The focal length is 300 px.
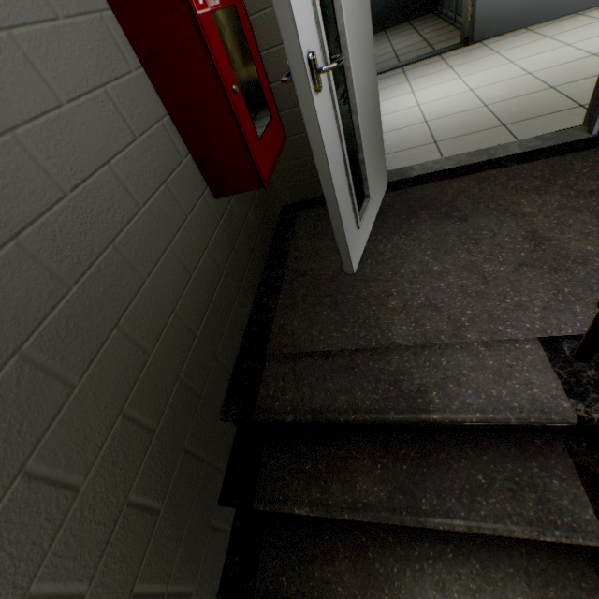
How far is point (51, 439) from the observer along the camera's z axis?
2.37 ft

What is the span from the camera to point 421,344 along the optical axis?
131cm

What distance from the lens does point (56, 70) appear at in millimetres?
835

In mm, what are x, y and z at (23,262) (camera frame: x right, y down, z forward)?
(-652, -88, 709)

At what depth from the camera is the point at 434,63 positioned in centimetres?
402

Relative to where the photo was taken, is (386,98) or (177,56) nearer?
(177,56)

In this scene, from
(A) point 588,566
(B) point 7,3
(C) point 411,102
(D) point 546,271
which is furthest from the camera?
(C) point 411,102

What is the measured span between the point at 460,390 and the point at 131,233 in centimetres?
132

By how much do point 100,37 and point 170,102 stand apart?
0.93 feet

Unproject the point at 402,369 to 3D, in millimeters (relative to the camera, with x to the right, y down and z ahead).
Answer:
(437, 294, 1265)

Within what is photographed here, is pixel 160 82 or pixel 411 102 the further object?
pixel 411 102

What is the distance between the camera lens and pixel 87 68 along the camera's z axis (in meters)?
0.93

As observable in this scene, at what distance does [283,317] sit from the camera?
168 centimetres

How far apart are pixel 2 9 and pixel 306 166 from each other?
179 centimetres

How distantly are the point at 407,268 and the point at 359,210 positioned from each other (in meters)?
0.45

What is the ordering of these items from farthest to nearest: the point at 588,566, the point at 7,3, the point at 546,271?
the point at 546,271 > the point at 588,566 > the point at 7,3

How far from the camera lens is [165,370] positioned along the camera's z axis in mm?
1093

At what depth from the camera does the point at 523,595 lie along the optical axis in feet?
3.24

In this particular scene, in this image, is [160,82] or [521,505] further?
[160,82]

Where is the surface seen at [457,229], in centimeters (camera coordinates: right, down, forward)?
(91, -40, 173)

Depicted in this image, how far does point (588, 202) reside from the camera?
1.58 m

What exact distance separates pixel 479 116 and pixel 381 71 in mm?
2579

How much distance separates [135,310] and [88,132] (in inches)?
21.9
